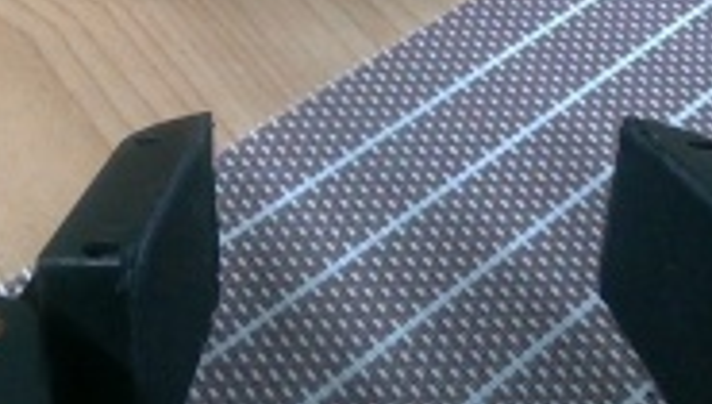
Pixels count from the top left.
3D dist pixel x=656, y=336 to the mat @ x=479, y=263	1.4 inches
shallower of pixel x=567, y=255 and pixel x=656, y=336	Pixel x=656, y=336
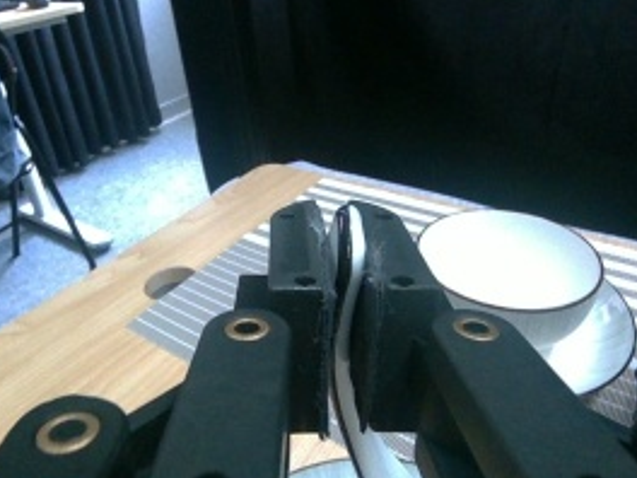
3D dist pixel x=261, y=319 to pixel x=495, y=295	13.3 inches
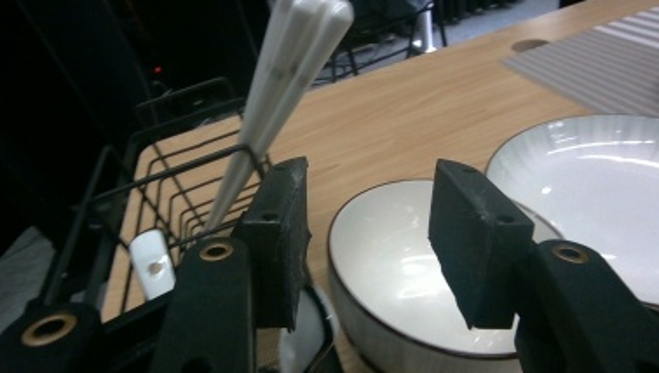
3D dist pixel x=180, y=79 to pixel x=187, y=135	60.7 inches
